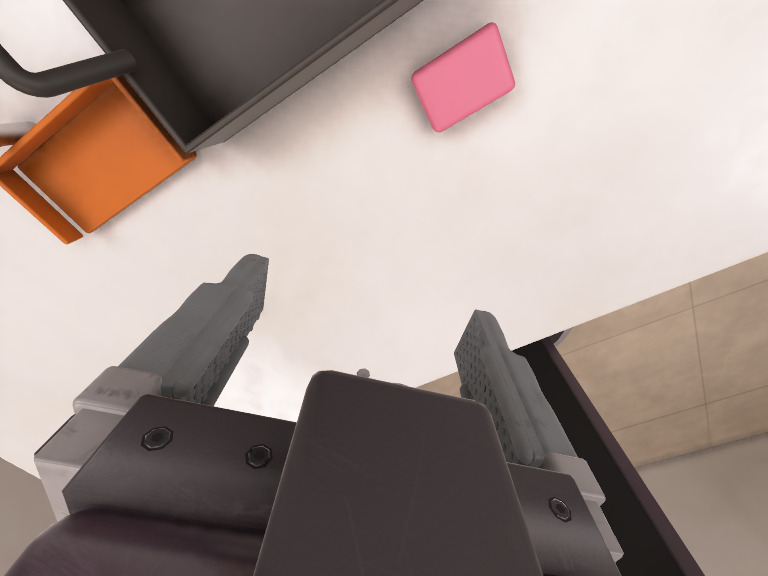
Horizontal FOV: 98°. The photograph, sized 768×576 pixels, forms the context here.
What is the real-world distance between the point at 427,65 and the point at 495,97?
0.188ft

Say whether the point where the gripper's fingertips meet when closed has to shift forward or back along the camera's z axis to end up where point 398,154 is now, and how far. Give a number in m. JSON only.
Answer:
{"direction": "forward", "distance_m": 0.143}

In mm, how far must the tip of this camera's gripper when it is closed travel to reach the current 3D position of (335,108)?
207

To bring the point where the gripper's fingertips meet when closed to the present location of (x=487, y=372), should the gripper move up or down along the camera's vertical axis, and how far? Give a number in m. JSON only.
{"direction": "down", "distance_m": 0.021}

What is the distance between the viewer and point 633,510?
1.804ft

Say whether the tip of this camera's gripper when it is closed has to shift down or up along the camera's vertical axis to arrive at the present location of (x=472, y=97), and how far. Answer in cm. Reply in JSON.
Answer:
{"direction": "up", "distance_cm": 15.6}

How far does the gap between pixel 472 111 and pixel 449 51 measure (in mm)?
44

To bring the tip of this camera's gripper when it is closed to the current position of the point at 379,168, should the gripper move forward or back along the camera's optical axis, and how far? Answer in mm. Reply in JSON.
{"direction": "forward", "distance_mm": 150}

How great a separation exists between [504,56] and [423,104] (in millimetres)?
65

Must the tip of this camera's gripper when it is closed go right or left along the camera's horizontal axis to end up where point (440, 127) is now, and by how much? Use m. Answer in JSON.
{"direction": "right", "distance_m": 0.052}

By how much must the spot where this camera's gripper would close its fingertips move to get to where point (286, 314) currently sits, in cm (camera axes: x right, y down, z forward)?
(-10.6, 2.1, 23.3)

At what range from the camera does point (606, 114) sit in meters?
0.283

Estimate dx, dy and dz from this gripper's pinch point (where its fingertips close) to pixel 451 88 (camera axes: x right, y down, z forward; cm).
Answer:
(5.8, -16.1, 9.7)

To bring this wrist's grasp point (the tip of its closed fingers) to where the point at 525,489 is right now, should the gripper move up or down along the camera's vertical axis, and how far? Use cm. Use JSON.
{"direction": "down", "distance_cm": 3.3}

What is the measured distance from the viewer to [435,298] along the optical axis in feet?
1.237

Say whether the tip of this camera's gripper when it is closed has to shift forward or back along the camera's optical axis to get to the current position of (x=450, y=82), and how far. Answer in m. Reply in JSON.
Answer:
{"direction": "forward", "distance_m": 0.095}

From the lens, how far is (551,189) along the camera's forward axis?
0.315 m

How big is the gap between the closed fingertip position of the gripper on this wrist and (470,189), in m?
0.208

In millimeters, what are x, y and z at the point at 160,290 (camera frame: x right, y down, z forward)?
(-251, 3, 376)

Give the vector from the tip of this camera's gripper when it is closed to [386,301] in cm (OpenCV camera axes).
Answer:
(1.0, 0.6, 22.2)
